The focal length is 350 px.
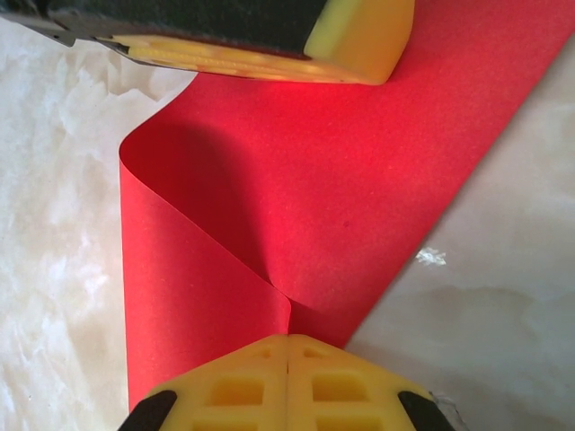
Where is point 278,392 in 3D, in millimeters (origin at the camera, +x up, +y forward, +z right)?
(-31, 63, -2)

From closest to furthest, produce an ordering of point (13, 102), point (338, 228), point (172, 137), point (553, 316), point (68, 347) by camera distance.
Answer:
point (553, 316)
point (338, 228)
point (172, 137)
point (68, 347)
point (13, 102)

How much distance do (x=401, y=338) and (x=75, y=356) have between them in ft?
0.433

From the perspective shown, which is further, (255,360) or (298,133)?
(298,133)

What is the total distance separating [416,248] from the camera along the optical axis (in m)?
0.083

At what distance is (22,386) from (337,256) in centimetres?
16.5

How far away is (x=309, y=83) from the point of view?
0.100 meters

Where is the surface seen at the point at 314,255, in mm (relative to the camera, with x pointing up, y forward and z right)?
(-10, 95, 7)

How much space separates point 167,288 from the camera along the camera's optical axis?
0.368 ft

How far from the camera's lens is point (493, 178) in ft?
0.253

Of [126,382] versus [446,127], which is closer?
[446,127]

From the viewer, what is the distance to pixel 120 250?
13.6cm

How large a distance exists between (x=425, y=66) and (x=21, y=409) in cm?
21.0

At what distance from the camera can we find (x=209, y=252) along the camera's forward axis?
110mm

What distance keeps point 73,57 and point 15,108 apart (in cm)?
5.5

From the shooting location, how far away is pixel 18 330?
167 millimetres

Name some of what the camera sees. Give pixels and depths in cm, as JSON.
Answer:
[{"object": "paper", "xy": [341, 180], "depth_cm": 9.3}]

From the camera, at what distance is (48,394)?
0.149 metres
